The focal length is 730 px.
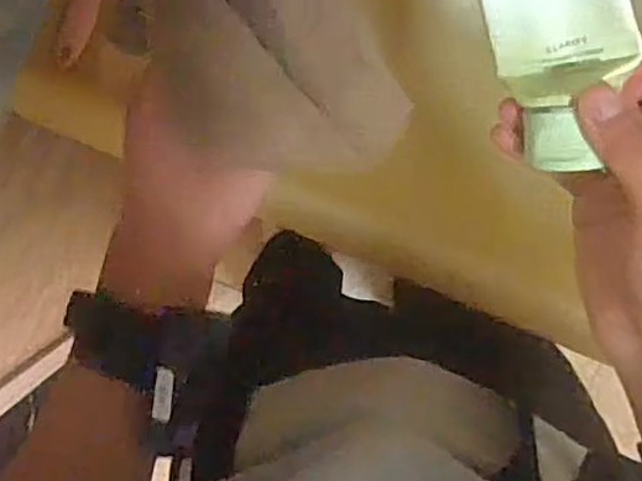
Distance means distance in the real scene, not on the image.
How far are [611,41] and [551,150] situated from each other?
5.1 centimetres

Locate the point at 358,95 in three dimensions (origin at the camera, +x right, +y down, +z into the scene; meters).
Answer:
(0.017, -0.075, 0.367)

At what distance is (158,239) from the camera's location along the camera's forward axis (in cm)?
37.7

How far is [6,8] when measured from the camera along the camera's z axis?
0.484 metres

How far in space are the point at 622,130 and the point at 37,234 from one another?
2.359ft

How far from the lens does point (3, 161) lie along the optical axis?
0.677 meters

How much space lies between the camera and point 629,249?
12.84 inches

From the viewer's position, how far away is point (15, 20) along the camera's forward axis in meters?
0.493

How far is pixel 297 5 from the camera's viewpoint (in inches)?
13.49

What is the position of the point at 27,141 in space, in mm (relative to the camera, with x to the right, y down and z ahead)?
(-307, -104, 718)

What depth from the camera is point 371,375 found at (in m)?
0.526

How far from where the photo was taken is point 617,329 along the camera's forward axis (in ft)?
1.169

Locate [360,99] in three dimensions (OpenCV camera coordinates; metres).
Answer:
(0.018, -0.073, 0.368)

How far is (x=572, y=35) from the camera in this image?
1.046ft
